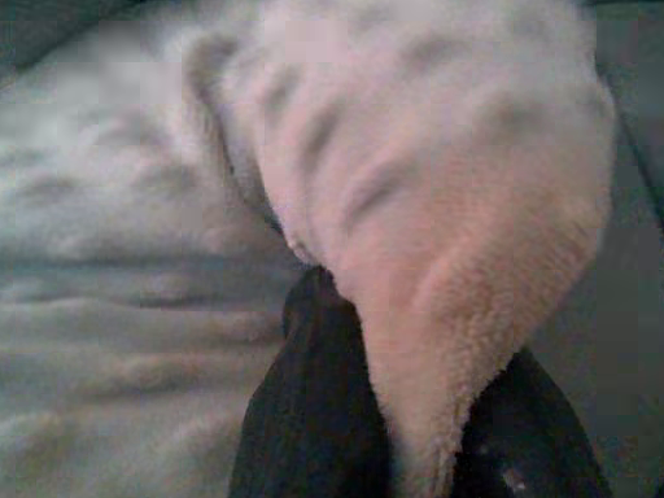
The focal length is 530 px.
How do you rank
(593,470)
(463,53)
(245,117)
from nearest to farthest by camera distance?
(593,470)
(463,53)
(245,117)

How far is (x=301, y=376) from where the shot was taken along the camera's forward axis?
0.061 meters

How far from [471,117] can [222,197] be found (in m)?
0.058

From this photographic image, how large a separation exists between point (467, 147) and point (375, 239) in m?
0.016

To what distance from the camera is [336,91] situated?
85mm

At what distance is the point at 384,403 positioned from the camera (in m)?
0.060

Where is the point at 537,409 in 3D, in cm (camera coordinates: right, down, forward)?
(2.3, 1.8, 5.9)

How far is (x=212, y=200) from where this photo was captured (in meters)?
0.108

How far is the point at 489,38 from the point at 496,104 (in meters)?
0.019

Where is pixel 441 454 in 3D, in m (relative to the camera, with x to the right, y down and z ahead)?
(0.012, 0.023, 0.057)

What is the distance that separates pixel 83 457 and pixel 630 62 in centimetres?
45.6

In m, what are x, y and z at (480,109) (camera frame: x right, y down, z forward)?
(0.019, -0.018, 0.067)

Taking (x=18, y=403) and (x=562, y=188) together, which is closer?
(x=562, y=188)

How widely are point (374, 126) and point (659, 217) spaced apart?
0.251 meters

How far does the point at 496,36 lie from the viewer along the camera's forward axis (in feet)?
0.262

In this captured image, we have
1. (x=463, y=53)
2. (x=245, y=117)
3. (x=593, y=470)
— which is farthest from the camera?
(x=245, y=117)

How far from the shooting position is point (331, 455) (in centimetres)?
5.5

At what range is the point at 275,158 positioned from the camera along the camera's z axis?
0.089 metres

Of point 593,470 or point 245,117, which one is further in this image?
point 245,117

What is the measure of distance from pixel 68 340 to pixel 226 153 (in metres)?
0.047

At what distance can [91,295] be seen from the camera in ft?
0.341

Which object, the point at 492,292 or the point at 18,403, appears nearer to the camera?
the point at 492,292

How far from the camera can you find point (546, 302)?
0.059m
